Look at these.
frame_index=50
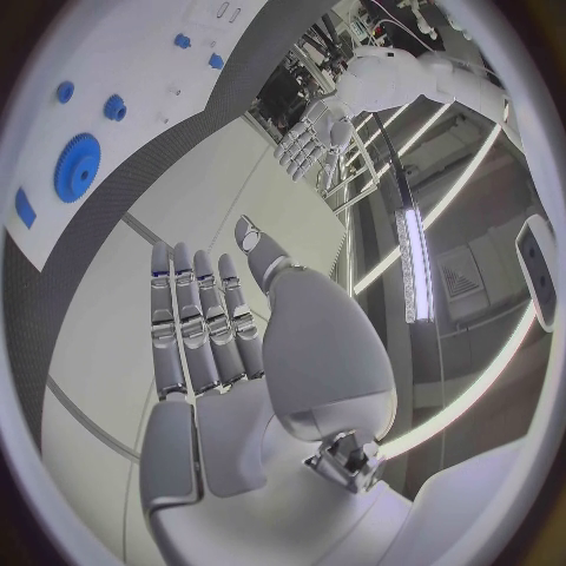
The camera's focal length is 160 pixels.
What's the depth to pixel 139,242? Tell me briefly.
Approximately 30.7 inches.

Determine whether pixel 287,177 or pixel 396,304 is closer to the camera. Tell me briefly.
Should be pixel 287,177.

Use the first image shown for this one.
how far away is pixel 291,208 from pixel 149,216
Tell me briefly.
It comes to 41.4 inches.

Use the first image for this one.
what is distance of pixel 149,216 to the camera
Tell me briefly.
That's 32.4 inches.

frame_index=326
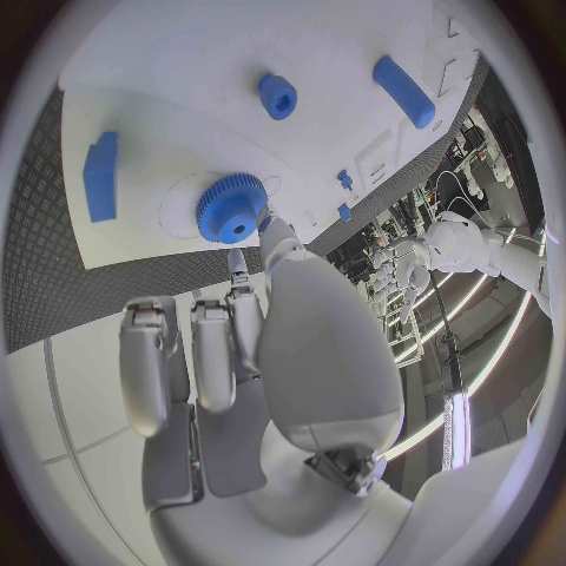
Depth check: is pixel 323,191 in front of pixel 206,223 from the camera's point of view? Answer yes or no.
No.

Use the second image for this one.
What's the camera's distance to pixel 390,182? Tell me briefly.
11.3 inches or so.

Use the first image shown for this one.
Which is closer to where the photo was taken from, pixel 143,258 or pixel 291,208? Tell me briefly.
The closer one is pixel 143,258.

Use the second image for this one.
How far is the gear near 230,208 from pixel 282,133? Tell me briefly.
Roughly 2.2 inches in a straight line.

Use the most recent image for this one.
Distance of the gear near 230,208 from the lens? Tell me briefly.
4.3 inches from the camera.

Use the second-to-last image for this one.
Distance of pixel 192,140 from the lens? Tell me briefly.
Approximately 13.5 inches.

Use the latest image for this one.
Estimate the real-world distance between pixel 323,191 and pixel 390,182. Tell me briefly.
It comes to 9.4 inches.

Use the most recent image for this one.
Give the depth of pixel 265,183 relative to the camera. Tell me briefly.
5.0 inches.

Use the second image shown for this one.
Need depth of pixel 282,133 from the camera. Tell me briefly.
Somewhere near 3.5 inches.

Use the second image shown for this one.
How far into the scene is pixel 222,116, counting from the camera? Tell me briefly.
Roughly 2.4 inches from the viewpoint.

